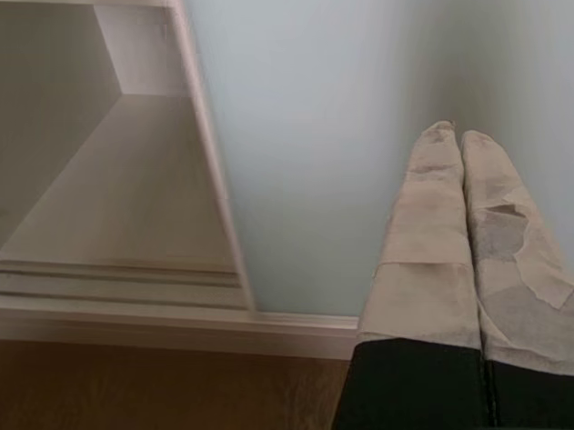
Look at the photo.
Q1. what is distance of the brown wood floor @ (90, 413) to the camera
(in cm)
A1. The camera is 89.3 cm from the brown wood floor @ (90, 413).

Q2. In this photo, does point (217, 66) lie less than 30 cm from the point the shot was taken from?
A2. No.

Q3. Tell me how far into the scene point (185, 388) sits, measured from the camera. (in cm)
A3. Approximately 89.1 cm.

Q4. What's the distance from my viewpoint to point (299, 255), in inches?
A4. 29.8 in or so.

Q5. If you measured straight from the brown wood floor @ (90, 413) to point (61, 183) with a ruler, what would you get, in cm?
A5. 42.4 cm or so.

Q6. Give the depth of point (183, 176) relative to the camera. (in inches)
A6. About 42.8 in from the camera.

